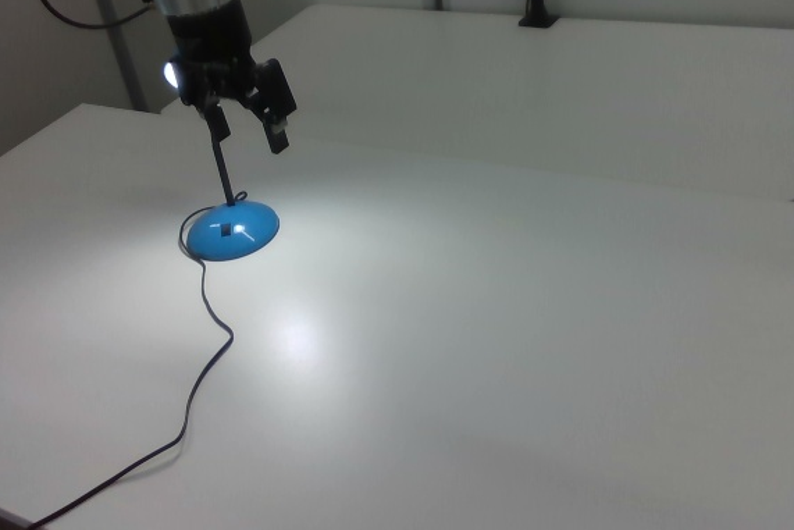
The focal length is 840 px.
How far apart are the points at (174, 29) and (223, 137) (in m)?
0.156
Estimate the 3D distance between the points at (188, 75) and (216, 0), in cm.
13.7
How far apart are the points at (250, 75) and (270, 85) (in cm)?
2.8
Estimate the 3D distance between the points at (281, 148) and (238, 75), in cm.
8.9
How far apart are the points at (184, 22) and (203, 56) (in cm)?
3.7
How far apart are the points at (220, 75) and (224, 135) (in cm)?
9.9
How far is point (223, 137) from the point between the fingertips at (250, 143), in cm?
4.3
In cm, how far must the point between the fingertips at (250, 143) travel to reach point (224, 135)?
4.3
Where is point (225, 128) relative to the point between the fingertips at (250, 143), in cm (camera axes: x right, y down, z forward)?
-3.3, -1.9, 2.4
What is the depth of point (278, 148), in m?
0.900
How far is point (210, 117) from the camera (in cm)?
94.0
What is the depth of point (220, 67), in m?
0.873
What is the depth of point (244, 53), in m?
0.857
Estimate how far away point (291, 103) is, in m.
0.872
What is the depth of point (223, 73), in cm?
87.5
